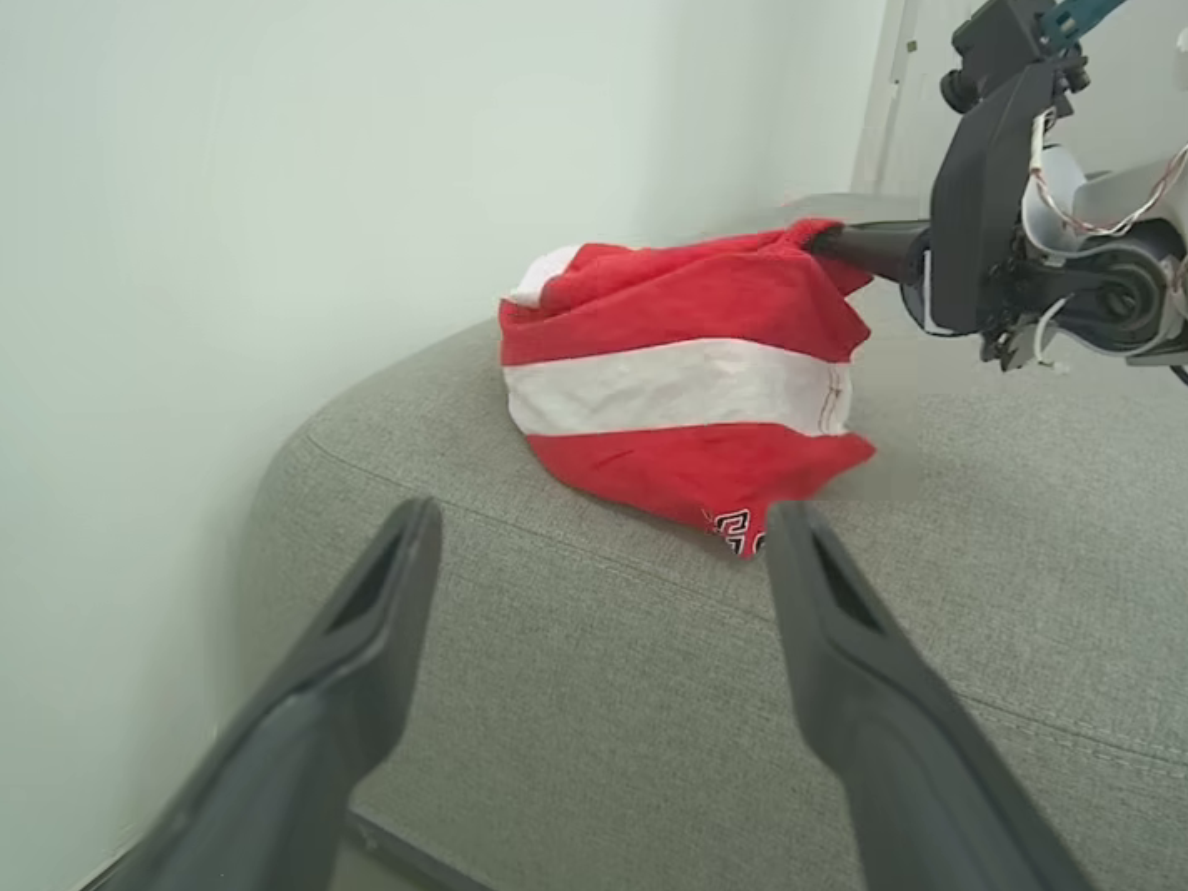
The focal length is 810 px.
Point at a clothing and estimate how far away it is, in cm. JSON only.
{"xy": [683, 361], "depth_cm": 34.7}
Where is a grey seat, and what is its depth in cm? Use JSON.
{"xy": [1031, 609], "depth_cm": 33.1}
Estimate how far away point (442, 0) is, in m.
0.508
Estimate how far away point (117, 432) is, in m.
0.414
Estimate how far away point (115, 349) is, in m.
0.398
